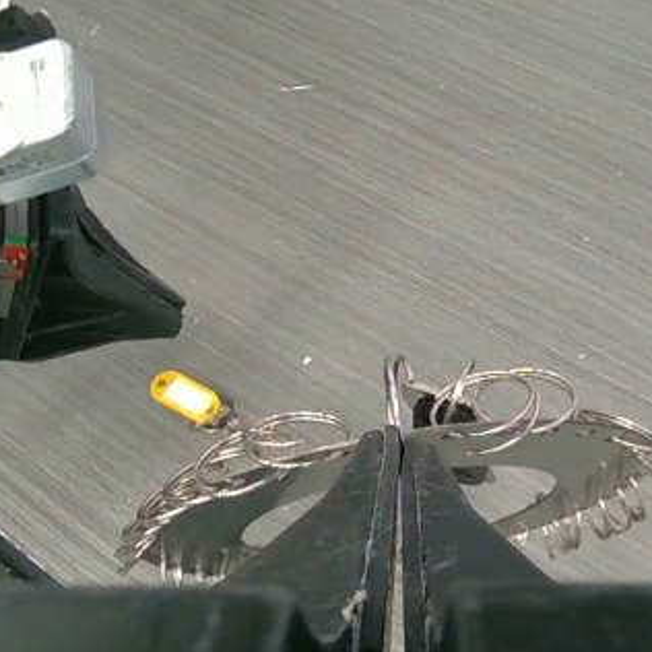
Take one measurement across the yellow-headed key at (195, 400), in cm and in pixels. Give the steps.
Actual size ≈ 5.6 cm
Opposite edges: (153, 376), (232, 422)
Size in pixels = √((232 − 153)² + (422 − 376)²) = 91 px
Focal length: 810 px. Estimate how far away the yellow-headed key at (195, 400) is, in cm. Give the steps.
Distance from the camera = focal length × actual size / size in pixels = 810 × 5.6 / 91 = 49.8 cm
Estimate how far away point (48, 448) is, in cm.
48.7
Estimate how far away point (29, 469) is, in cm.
48.2
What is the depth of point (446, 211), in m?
0.565
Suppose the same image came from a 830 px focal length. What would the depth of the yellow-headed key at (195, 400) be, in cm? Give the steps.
Distance from the camera = focal length × actual size / size in pixels = 830 × 5.6 / 91 = 51.1 cm
